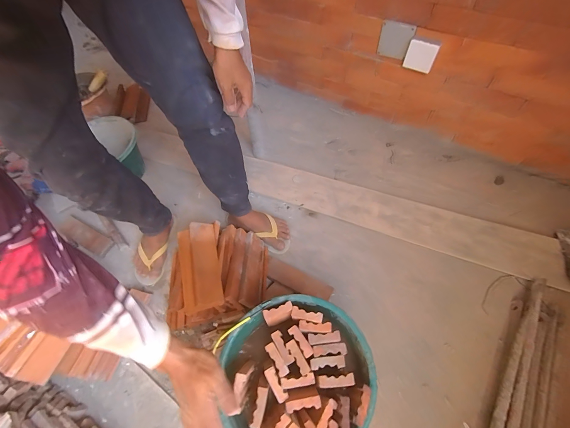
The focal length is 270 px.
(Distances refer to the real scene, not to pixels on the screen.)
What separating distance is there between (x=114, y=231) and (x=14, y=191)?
755 millimetres

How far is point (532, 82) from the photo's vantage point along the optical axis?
73.0cm

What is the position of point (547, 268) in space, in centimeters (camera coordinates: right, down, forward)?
(76.0, 15.8, 77.1)

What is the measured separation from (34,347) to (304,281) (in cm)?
68.7

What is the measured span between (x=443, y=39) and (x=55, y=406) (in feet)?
4.60

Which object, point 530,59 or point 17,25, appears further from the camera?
point 530,59

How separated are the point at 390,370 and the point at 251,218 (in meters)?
0.57

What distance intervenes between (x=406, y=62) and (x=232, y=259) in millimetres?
837

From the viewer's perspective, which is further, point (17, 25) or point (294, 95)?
point (294, 95)

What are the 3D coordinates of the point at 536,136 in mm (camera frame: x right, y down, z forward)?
(760, -235, 804)

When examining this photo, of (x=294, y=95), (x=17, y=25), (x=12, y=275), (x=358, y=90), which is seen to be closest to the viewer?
(x=12, y=275)

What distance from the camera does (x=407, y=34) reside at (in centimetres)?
81.1

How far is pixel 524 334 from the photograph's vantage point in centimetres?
66.7

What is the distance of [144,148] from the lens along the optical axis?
106.5 centimetres

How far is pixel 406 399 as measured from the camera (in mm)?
647

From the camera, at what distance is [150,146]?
107.0cm

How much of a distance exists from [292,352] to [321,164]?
0.68m

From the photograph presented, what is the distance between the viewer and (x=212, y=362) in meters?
0.40

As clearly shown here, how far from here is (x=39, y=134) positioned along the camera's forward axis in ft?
1.48

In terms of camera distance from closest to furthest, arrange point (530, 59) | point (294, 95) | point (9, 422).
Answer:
point (9, 422)
point (530, 59)
point (294, 95)

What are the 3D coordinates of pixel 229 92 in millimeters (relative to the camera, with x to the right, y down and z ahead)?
(-110, -240, 524)

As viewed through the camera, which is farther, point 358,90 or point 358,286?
point 358,90

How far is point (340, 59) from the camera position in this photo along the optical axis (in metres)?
1.01
